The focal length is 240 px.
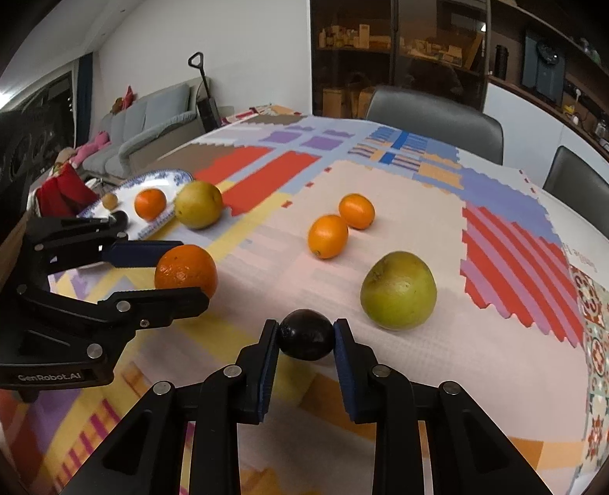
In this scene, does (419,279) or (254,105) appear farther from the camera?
(254,105)

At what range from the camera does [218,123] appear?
5.524 ft

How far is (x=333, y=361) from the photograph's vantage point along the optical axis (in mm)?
132

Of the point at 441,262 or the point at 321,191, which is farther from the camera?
the point at 321,191

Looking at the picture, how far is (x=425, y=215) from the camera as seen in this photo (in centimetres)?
23.6

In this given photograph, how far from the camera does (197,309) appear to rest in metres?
0.116

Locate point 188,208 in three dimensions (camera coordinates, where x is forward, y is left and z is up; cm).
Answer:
(20.0, 10.6, 3.7)

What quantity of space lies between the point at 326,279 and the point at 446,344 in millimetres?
100

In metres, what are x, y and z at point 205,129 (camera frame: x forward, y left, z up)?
(1.692, 0.811, 0.981)

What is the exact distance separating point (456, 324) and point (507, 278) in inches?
3.66

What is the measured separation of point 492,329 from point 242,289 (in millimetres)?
198

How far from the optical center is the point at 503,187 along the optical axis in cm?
30.7

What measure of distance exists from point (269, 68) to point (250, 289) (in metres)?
1.763

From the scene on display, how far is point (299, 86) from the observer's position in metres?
1.361

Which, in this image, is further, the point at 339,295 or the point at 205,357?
the point at 339,295

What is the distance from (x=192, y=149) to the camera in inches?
16.76

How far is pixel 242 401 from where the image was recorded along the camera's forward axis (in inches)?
2.51

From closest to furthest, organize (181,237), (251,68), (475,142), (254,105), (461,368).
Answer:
(461,368) → (181,237) → (475,142) → (251,68) → (254,105)

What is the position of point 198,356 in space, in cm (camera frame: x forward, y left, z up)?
(13.3, 6.9, -7.0)

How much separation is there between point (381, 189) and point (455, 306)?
6.62 inches

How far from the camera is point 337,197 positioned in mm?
260

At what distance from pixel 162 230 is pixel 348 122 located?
1.555 feet

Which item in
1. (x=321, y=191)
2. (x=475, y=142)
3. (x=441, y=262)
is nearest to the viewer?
(x=441, y=262)
